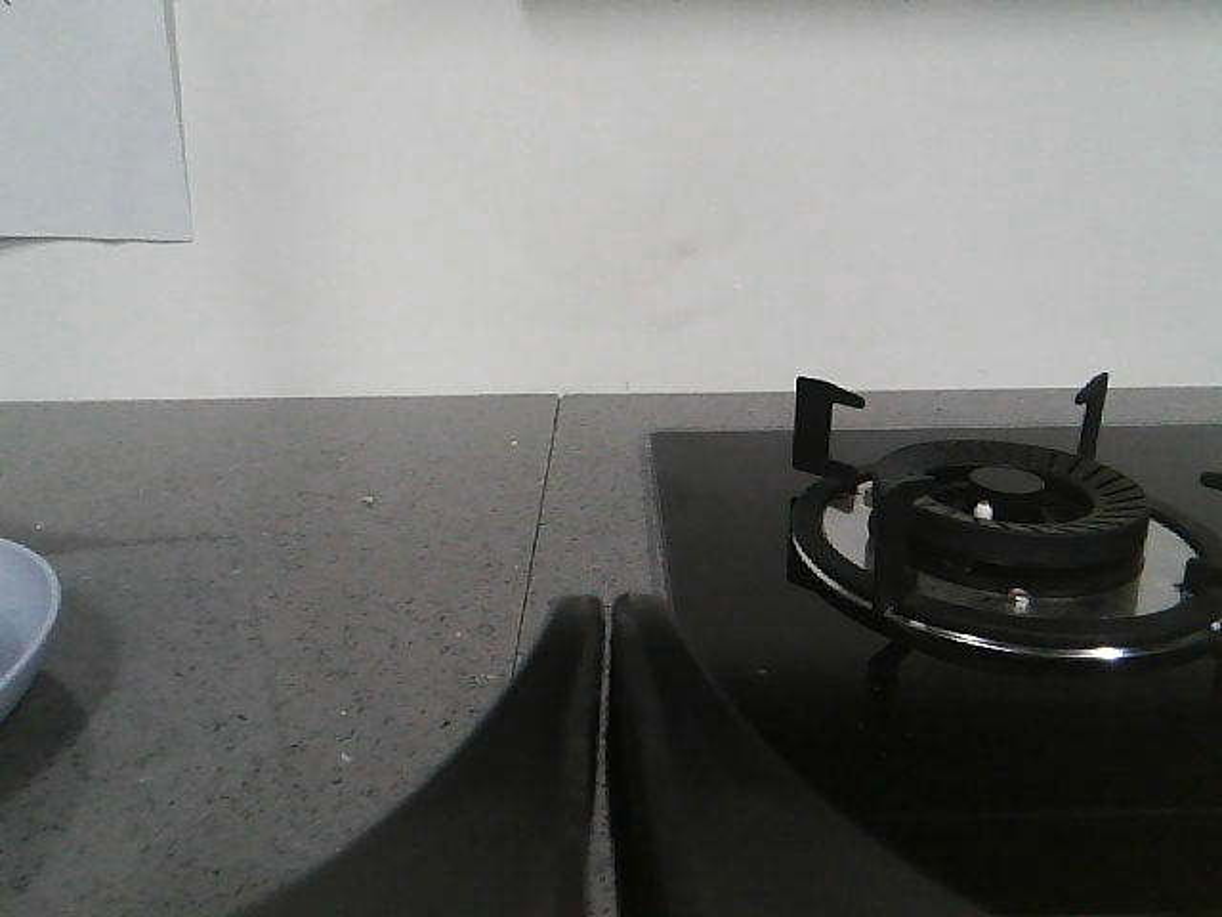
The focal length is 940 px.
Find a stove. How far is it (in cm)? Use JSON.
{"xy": [961, 621], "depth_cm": 34.2}
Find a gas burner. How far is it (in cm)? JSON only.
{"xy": [982, 549], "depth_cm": 36.3}
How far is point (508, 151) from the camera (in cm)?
63.1
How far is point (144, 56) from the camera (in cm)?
60.2
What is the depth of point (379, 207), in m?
0.64
